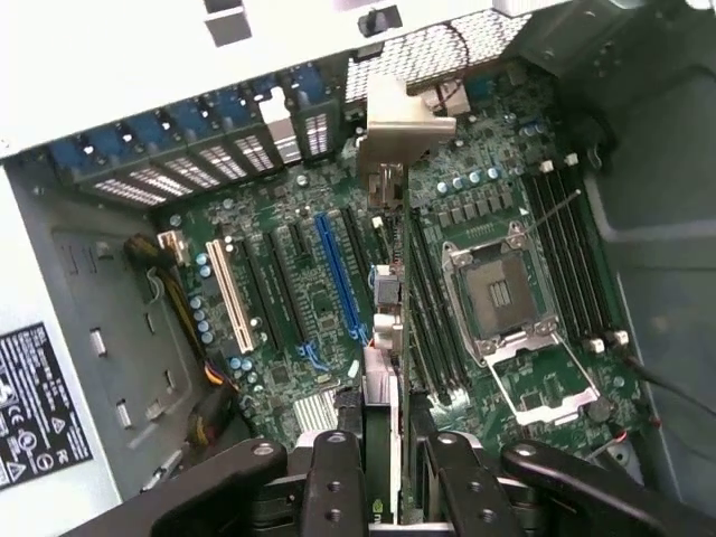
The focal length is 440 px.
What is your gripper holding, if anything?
A green circuit card with a metal bracket
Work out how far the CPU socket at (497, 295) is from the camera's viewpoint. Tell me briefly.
In camera coordinates, the CPU socket at (497, 295) has a depth of 13.7 inches.
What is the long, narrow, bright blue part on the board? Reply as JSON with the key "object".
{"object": "expansion slot"}
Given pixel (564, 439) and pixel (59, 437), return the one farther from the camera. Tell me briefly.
Looking at pixel (564, 439) and pixel (59, 437), the one further back is pixel (564, 439).
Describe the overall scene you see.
You are looking down into an open metal computer case with a green motherboard inside. The board has several expansion slots, memory slots and a processor socket with its metal levers raised. Your black gripper reaches in from the bottom of the view, and a label with white print on black is on the case at the left.
